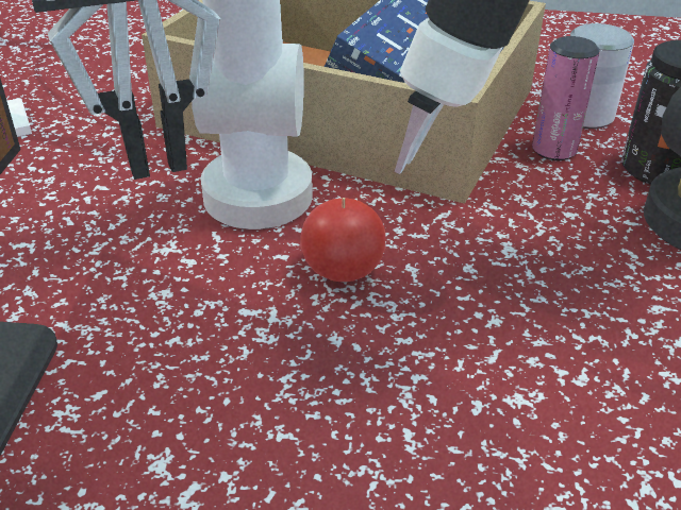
**Question:** From the camera's point of view, is the spot at x=369, y=248 or the can seen at x=565, y=97 farther away?
**Answer:** The can seen at x=565, y=97.

**Question:** From the camera's point of view, is the spot at x=282, y=203 or the spot at x=261, y=504 farther away?
**Answer:** The spot at x=282, y=203.

**Question:** From the camera's point of view, is the spot at x=367, y=4 or the spot at x=83, y=89 farther away?
**Answer:** The spot at x=367, y=4.

**Question:** From the camera's point of view, is the spot at x=436, y=53 or the spot at x=449, y=205 farther away?
**Answer:** The spot at x=449, y=205.

**Question:** Taking depth into account, what's the distance between the spot at x=282, y=203 and the can seen at x=565, y=97? Answer in cm.
**Answer:** Approximately 33.8 cm.

